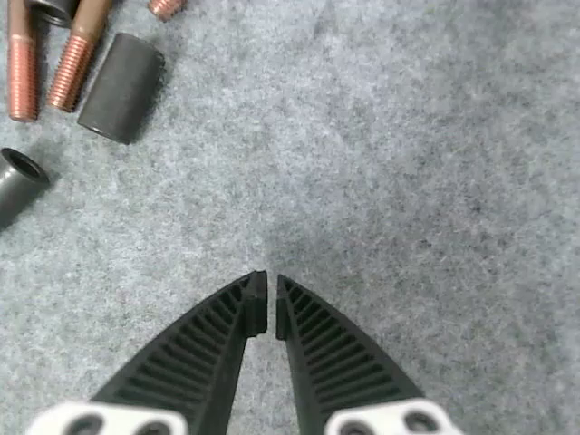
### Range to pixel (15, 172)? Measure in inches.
5

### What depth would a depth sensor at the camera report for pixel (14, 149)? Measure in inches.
6

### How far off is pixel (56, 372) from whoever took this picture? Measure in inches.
6

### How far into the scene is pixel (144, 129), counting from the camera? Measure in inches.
6

